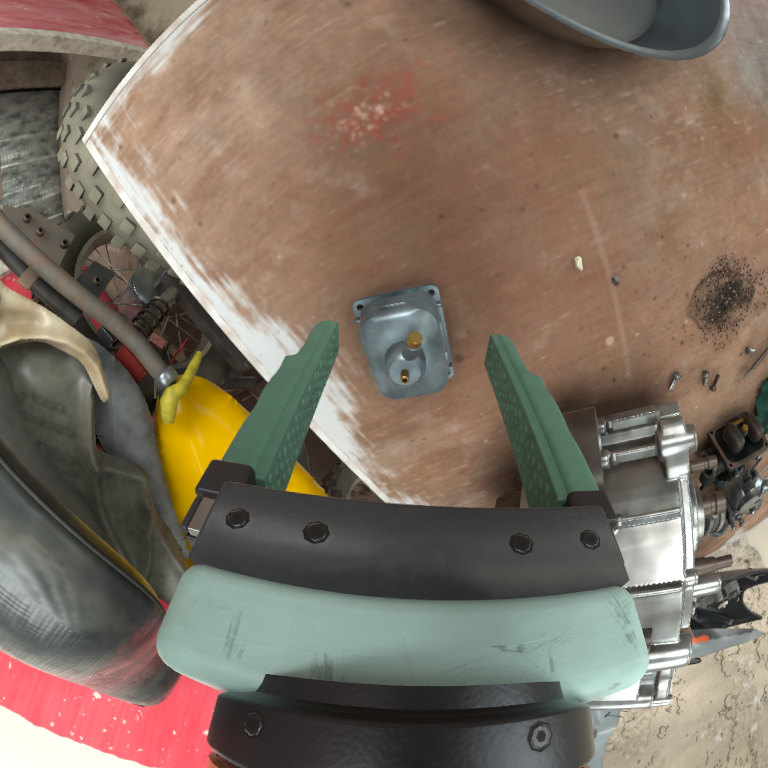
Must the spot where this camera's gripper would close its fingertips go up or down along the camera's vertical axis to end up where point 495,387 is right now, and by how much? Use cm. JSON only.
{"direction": "down", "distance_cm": 2.2}

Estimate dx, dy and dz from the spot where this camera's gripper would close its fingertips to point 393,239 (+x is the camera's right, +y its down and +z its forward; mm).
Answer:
(-9, -56, 4)

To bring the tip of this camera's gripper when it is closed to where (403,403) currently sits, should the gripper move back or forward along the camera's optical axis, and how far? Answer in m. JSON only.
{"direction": "forward", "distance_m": 0.066}

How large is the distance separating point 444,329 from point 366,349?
1.87 inches

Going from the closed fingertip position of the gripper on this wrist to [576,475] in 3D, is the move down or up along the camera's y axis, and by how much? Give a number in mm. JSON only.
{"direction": "down", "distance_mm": 45}

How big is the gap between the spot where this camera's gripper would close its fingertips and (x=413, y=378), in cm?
2.0

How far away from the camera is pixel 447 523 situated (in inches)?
2.33

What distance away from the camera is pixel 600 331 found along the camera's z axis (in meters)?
0.19

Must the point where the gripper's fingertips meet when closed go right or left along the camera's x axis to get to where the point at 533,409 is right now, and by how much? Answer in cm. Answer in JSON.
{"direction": "right", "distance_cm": 3.6}

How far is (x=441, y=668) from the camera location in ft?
0.12

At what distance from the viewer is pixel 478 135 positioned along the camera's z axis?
0.14 metres

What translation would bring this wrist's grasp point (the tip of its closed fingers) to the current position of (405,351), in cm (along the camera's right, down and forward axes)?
(-0.4, 0.5, -0.2)

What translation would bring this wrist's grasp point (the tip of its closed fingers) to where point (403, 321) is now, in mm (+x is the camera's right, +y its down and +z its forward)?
(-5, -11, 5)

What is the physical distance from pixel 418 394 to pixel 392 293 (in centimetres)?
5.9

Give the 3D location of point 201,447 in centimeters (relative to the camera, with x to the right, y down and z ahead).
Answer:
(-23.9, 8.3, 40.5)

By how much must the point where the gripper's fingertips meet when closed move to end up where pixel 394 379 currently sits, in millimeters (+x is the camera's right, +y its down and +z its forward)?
(-9, 18, 11)

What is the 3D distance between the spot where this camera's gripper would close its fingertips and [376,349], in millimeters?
24

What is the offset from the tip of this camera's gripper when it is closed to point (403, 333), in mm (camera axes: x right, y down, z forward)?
(-4, -6, 8)

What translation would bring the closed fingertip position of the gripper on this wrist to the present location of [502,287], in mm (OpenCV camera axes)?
(52, -34, 14)

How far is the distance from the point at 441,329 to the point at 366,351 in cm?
4.2
